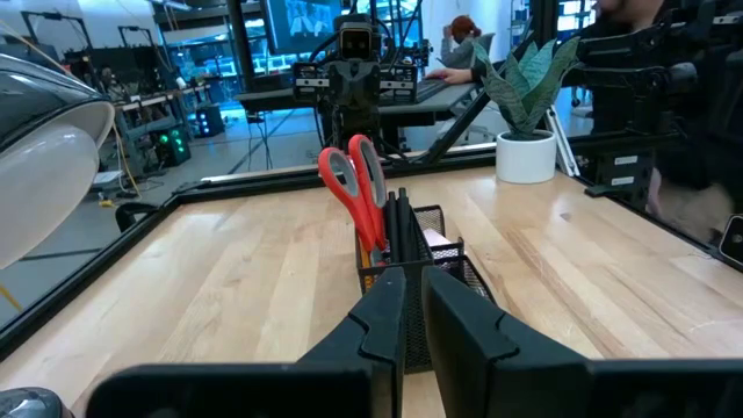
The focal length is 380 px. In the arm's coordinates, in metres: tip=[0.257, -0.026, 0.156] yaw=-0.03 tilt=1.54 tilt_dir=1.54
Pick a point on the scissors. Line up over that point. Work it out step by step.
Scissors: at (356, 188)
Where the gripper would land: below the image
Offset right in the image ≈ -0.029 m
Offset up in the image ≈ 0.206 m
Image right, in the arm's axes = (cos(yaw), sin(yaw)) = (cos(-0.03), sin(-0.03)) = (1.000, -0.030)
Image up, in the arm's axes = (-sin(yaw), cos(yaw)) = (0.030, 1.000)
Move = offset right · image right + offset up · image up = -0.029 · (1.000, -0.030) + 0.206 · (0.030, 1.000) = (-0.023, 0.207) m
Target = tip + move = (0.257, -0.026) + (-0.023, 0.207) = (0.234, 0.181) m
Length of the move = √((-0.023)² + 0.207²) = 0.208 m
Lined up before the move (within 0.02 m)? 0.208 ≥ 0.02, so no
